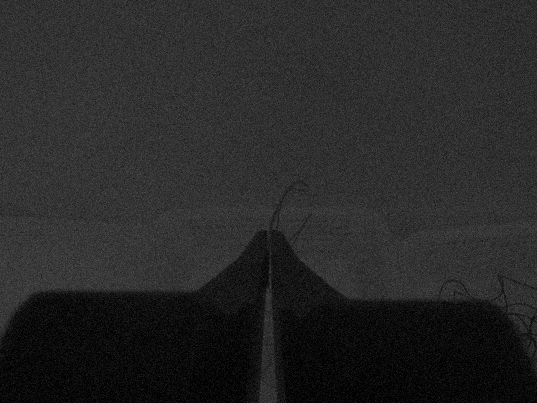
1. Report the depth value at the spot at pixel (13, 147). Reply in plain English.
The spot at pixel (13, 147) sits about 0.491 metres away.
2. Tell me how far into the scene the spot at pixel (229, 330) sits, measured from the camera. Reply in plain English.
Maybe 0.043 metres.
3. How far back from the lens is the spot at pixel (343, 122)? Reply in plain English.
Roughly 0.366 metres.
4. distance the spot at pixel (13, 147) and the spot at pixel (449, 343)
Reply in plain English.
Just about 0.630 metres.
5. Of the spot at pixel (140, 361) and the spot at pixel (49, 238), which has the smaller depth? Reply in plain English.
Closer: the spot at pixel (140, 361)
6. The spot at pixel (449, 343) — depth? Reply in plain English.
0.031 metres or so.
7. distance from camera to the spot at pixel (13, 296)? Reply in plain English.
0.575 metres, roughly.
